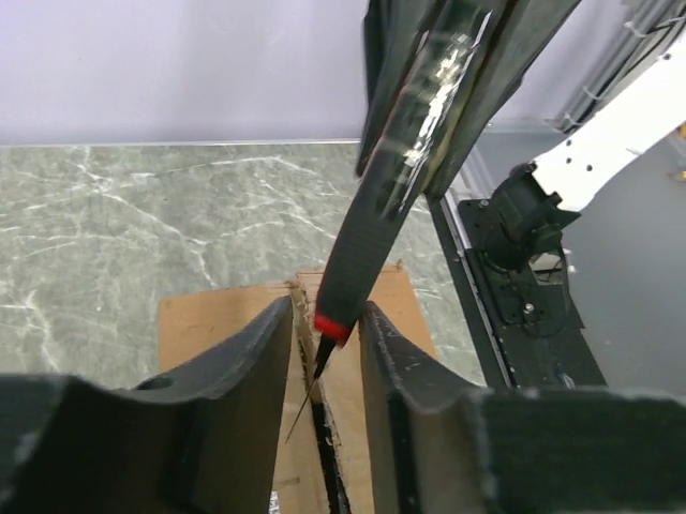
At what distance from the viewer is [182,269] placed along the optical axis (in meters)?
0.515

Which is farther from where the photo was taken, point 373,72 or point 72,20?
point 72,20

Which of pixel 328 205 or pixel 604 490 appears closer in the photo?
pixel 604 490

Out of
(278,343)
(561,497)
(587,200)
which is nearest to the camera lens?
(561,497)

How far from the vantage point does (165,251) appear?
525 mm

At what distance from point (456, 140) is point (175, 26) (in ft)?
1.768

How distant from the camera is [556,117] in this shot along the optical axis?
77.4 cm

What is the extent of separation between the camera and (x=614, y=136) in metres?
0.402

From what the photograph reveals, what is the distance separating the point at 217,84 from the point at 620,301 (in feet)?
2.121

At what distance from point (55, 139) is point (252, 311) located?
0.556 metres

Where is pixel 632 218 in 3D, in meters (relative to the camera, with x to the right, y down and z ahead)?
(0.467, -0.065, 0.666)

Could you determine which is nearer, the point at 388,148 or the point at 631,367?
the point at 388,148

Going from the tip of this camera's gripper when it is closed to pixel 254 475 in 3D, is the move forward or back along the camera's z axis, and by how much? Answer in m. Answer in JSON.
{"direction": "back", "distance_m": 0.064}

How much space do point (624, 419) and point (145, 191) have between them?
62.3 cm

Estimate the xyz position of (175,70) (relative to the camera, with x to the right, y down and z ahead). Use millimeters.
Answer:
(-232, -264, 579)

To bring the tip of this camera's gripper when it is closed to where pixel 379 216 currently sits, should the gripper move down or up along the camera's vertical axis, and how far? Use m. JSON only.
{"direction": "up", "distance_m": 0.030}

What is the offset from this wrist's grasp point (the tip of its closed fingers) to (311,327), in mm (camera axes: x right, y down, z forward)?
(-15, 28, 134)

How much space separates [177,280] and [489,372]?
39.0 centimetres

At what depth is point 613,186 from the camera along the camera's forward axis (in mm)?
700

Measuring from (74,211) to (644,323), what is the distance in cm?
76.9

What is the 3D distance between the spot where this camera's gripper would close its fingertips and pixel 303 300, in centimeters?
14.3

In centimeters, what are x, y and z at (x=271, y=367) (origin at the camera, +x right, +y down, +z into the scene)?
(-1.7, 2.6, 10.2)

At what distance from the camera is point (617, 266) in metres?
0.607

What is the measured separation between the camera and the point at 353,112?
2.227 feet

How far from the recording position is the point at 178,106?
0.624 metres

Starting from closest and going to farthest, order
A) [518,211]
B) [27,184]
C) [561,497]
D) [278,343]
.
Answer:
[561,497], [278,343], [518,211], [27,184]

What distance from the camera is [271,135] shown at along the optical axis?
681 mm
